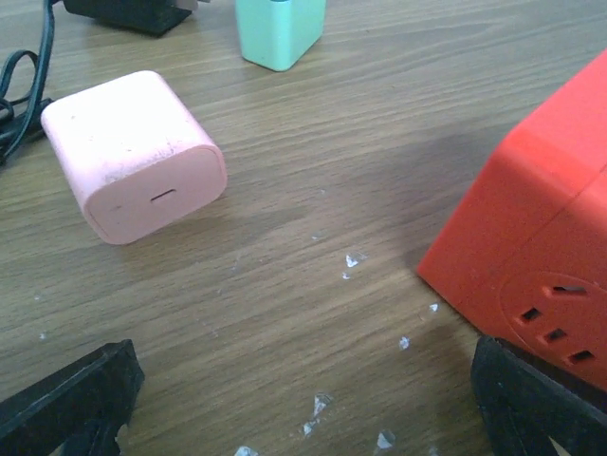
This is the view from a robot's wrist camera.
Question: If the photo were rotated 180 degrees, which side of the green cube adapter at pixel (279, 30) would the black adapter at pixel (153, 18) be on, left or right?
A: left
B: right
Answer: B

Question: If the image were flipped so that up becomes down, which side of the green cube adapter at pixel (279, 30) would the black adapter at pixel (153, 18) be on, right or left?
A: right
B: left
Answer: B

